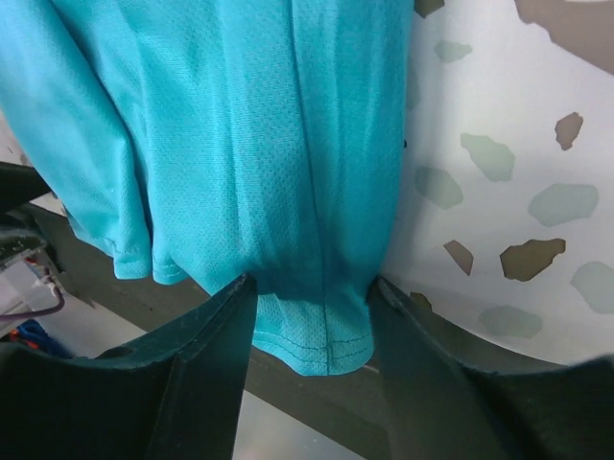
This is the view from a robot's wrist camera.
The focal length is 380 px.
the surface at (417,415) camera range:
7.6 cm
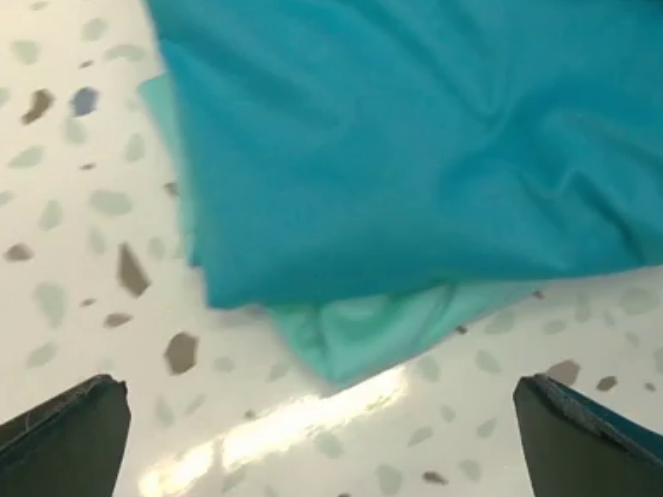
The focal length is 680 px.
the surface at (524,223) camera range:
26.1 cm
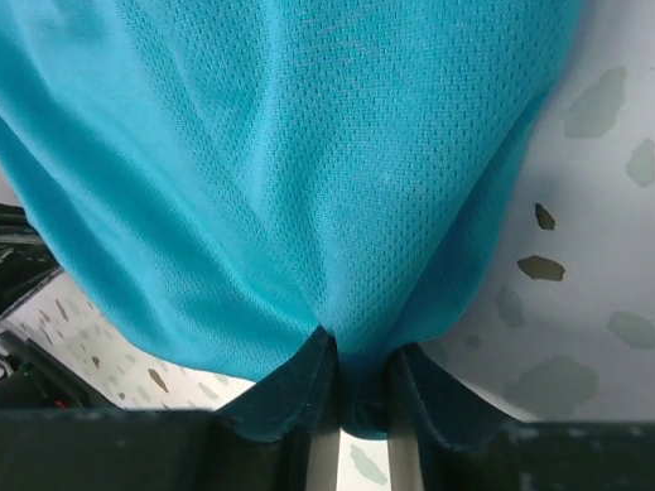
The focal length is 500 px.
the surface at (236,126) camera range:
13.8 cm
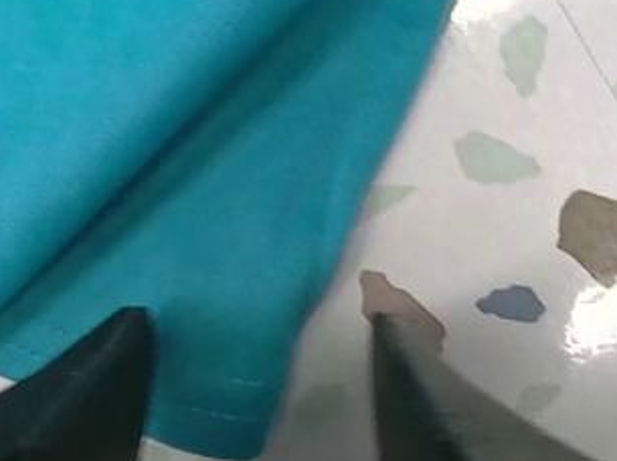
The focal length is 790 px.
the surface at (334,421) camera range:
15.6 cm
